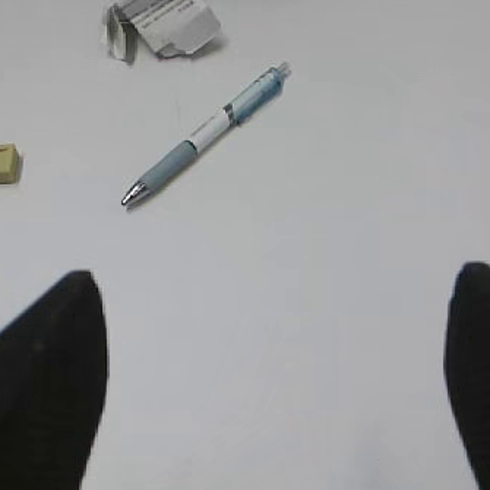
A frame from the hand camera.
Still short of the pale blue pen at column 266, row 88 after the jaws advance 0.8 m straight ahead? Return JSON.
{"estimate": false}

